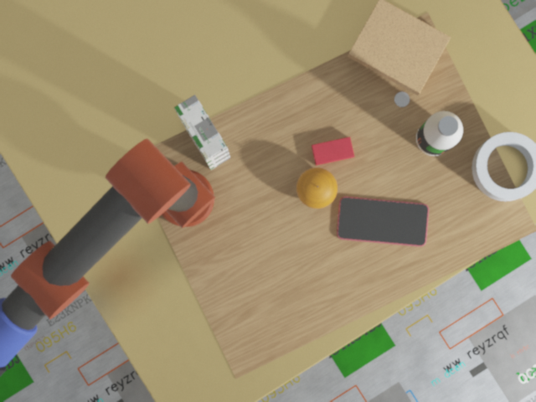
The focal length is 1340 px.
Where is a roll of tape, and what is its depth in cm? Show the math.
Pixel: (484, 177)
Edge pixels: (504, 132), (504, 200)
Span in the image = 200 − 132 = 68 px
Real span ≈ 11.0 cm
Depth = focal length × real span / span in the image = 1340 × 11.0 / 68 = 216.8 cm
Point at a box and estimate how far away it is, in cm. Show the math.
Pixel: (399, 46)
Edge pixels: (363, 27), (434, 66)
Span in the image = √((434 − 363)² + (66 − 27)²) = 81 px
Real span ≈ 13.3 cm
Depth = focal length × real span / span in the image = 1340 × 13.3 / 81 = 220.0 cm
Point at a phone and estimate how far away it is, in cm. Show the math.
Pixel: (383, 221)
Edge pixels: (337, 217), (427, 225)
Span in the image = √((427 − 337)² + (225 − 217)²) = 90 px
Real span ≈ 14.7 cm
Depth = focal length × real span / span in the image = 1340 × 14.7 / 90 = 218.9 cm
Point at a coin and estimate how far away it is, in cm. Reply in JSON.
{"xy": [402, 99], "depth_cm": 221.2}
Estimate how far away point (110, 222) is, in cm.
165.3
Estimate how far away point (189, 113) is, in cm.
202.7
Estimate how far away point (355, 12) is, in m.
2.224
